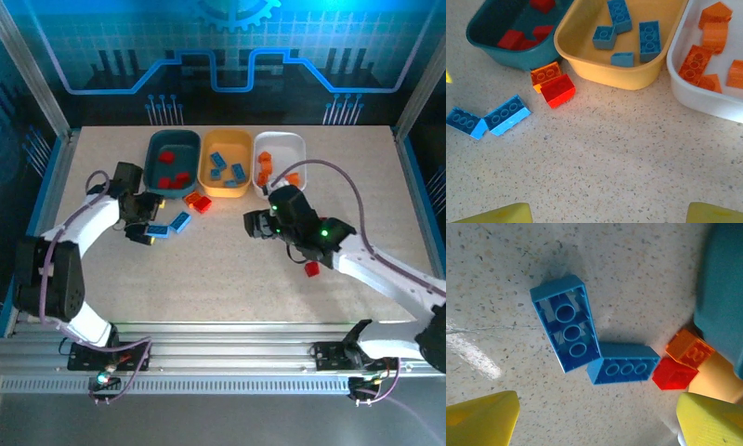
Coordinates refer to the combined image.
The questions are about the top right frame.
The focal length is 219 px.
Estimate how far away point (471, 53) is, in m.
0.430
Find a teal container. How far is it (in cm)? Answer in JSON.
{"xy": [493, 39], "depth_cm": 39.8}
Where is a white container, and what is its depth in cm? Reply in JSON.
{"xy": [727, 105], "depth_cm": 24.1}
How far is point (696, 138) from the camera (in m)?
0.285
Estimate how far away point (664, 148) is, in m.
0.288
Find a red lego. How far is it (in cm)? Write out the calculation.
Pixel: (558, 90)
Edge pixels: (544, 98), (573, 83)
Size in pixels = √((573 - 544)² + (98 - 83)²) = 33 px
Real size ≈ 4.8 cm
Distance = focal length × real size / size in pixels = 219 × 4.8 / 33 = 31.9 cm
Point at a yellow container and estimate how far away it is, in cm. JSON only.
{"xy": [621, 69], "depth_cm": 26.7}
